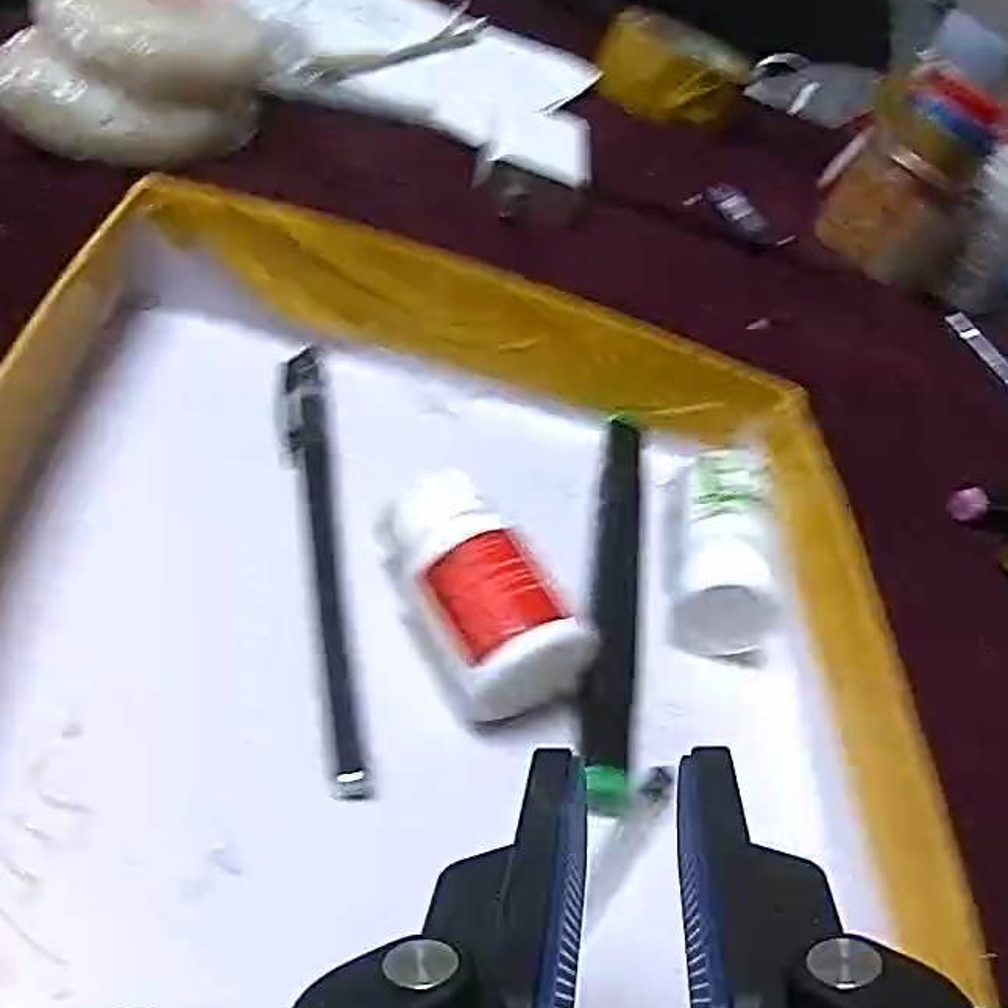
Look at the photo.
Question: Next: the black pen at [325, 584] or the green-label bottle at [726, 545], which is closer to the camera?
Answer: the black pen

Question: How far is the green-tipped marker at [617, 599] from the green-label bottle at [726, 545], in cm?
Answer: 3.5 cm

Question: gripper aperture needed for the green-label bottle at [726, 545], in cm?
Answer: 2.7 cm

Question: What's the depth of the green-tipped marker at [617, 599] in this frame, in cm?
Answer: 25.5 cm

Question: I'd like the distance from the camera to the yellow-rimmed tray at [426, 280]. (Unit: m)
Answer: 0.281 m

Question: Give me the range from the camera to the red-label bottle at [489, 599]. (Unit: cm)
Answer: 21.4 cm

